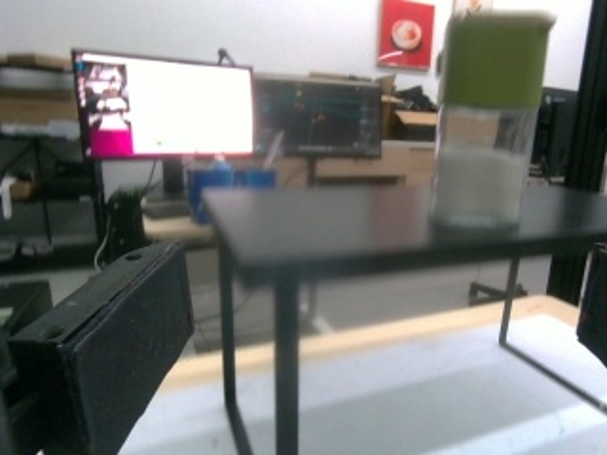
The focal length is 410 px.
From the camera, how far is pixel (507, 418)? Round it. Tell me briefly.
The distance from the camera to pixel (507, 418) is 15 inches.
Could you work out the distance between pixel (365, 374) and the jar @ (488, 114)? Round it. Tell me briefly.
The distance from pixel (365, 374) to the jar @ (488, 114) is 13 inches.
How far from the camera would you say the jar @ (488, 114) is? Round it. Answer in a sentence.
The distance between the camera and the jar @ (488, 114) comes out to 9 inches.
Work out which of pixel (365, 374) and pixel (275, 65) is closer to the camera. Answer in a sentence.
Of pixel (365, 374) and pixel (275, 65), nearest the camera position is pixel (365, 374).
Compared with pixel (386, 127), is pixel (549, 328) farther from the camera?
no
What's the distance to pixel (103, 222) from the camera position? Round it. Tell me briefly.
Along the camera's viewing axis, pixel (103, 222) is 106 inches out.
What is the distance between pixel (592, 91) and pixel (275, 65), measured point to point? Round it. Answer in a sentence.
Taking depth into account, pixel (592, 91) and pixel (275, 65) are 88 inches apart.
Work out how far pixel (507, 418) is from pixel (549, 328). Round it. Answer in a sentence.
The real-world distance between pixel (507, 418) and pixel (549, 328) is approximately 9 inches.
